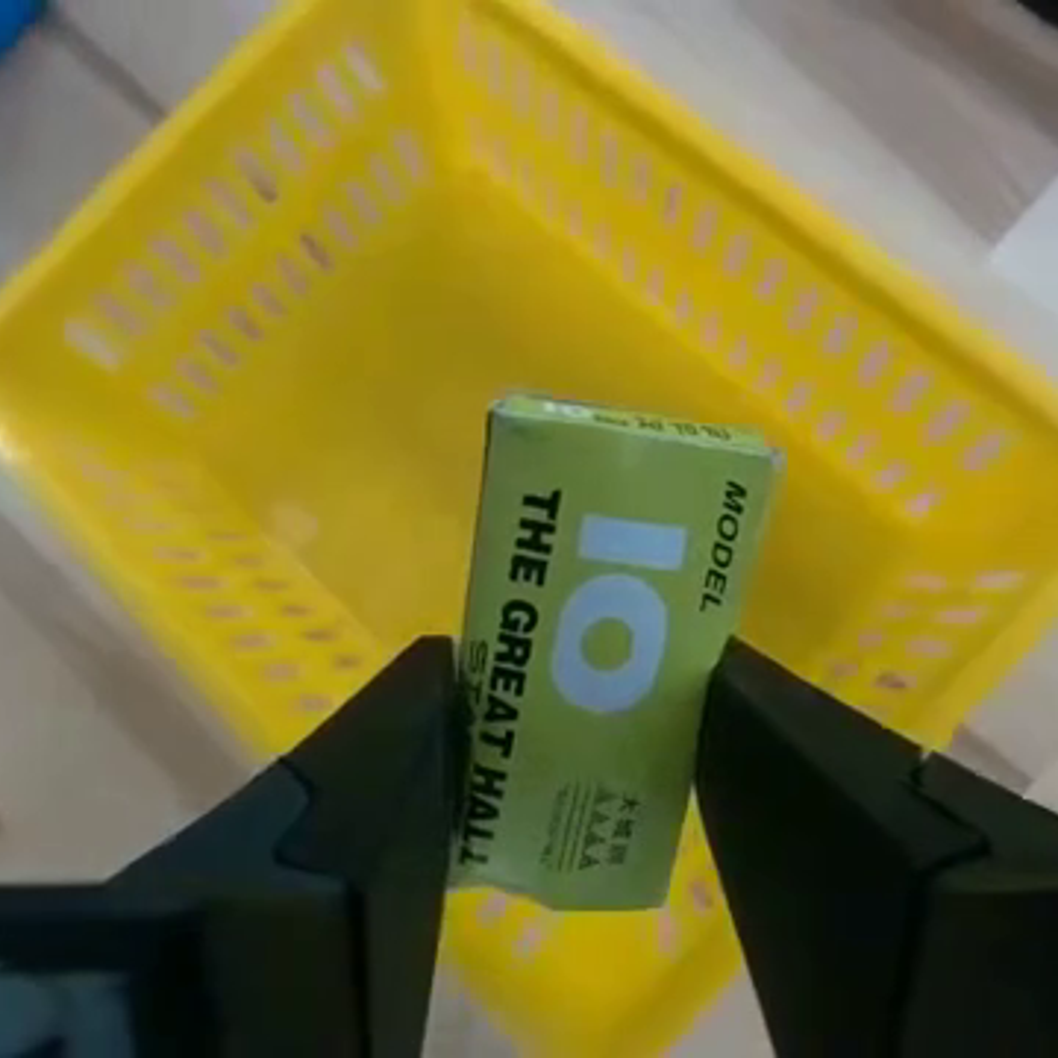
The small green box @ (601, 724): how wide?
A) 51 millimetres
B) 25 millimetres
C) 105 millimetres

B

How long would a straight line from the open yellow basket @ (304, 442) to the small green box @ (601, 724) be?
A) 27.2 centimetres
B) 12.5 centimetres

B

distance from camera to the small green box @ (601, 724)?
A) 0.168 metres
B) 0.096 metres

B

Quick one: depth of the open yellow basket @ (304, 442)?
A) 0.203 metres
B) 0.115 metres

A

